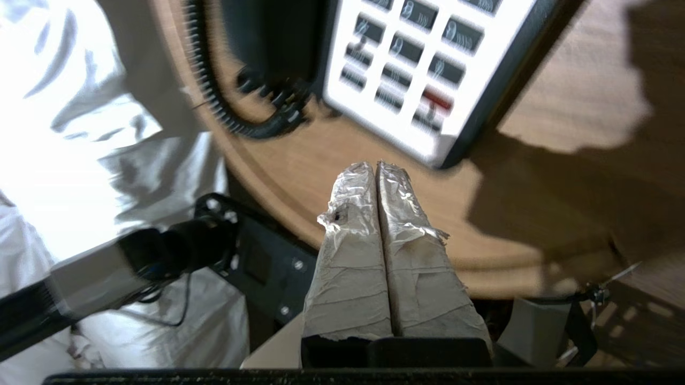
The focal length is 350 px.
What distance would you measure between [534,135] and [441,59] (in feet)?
0.203

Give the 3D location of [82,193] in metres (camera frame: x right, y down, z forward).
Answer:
(-0.466, 0.002, 0.606)

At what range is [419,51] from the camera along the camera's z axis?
0.445ft

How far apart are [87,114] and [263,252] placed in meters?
0.341

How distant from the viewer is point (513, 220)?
0.179 metres

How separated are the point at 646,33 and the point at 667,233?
0.266ft

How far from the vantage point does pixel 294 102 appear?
206 mm

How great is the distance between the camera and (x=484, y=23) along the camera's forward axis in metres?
0.121

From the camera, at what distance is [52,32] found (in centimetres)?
45.6

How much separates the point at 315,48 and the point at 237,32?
0.037m

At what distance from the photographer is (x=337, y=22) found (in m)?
0.154

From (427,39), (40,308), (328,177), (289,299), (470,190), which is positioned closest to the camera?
(427,39)

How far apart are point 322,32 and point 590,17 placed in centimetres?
10.9

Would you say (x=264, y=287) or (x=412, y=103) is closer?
(x=412, y=103)

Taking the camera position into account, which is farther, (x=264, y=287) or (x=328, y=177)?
(x=264, y=287)

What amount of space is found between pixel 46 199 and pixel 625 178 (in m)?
0.891

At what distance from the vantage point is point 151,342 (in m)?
0.777

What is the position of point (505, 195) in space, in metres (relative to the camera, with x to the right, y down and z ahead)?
(0.083, 0.002, 0.176)

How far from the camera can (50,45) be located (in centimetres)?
46.1

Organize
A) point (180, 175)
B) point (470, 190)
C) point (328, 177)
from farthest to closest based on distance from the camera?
point (180, 175), point (328, 177), point (470, 190)

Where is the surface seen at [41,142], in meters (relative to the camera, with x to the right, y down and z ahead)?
(-0.484, -0.079, 0.544)

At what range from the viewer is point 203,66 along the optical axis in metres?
0.266
